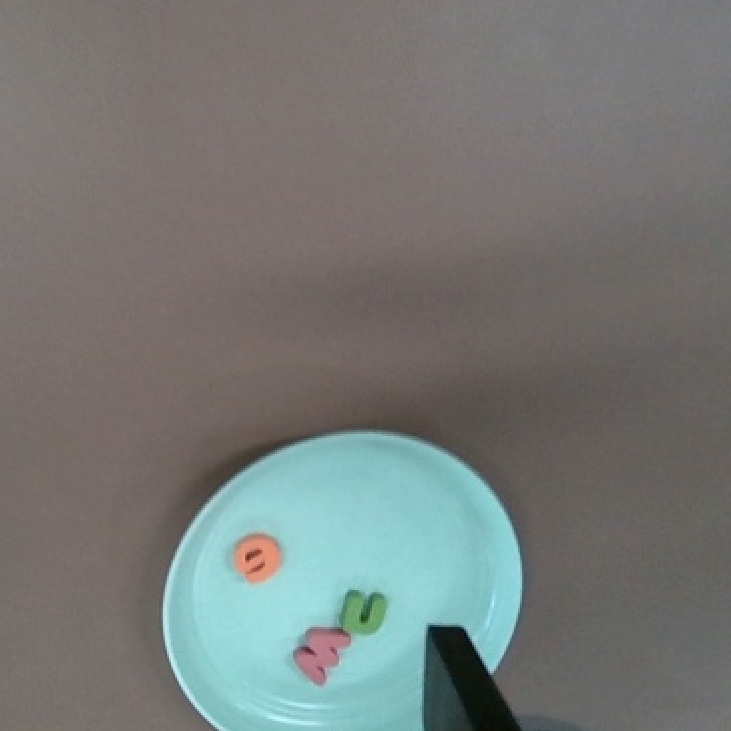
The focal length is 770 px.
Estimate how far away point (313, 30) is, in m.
0.374
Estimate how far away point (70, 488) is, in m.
0.409
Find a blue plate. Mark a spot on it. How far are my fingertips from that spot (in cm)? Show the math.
Where the fingertips would meet: at (204, 642), depth ≈ 16.4 cm
Blue plate: at (367, 512), depth ≈ 42.6 cm
Ahead = object depth − fingertip depth = 42.6 − 16.4 = 26.2 cm
Right of the fingertips ≈ 7.3 cm
Down from the fingertips ≈ 2.4 cm
Total distance = √(ahead² + right² + down²) = √(26.2² + 7.3² + 2.4²) = 27.3 cm
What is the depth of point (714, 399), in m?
0.445
